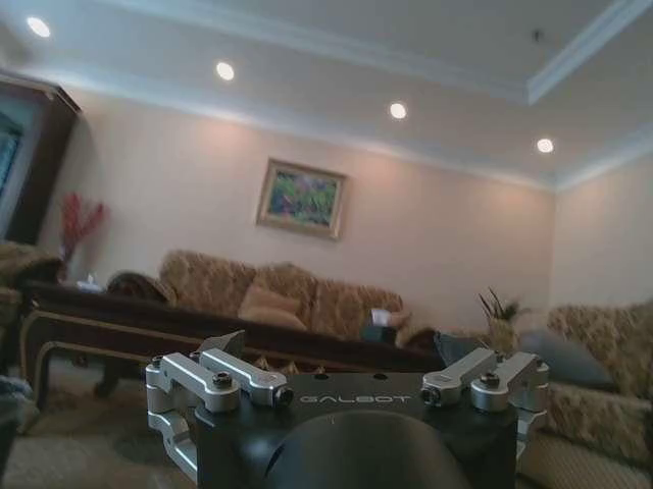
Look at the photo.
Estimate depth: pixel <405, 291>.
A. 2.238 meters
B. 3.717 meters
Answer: B
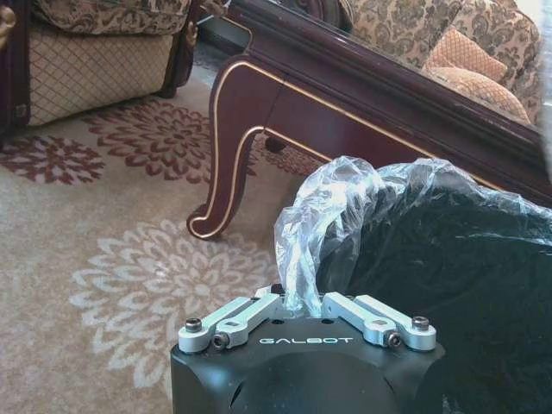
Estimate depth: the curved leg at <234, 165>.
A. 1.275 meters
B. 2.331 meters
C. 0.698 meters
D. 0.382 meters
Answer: C
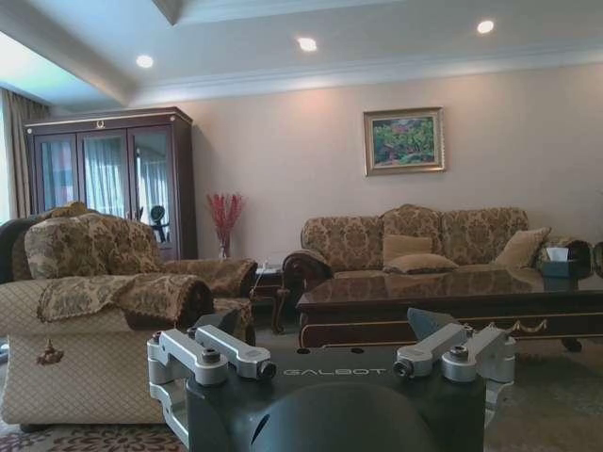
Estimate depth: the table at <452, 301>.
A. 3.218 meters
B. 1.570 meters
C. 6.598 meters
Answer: B
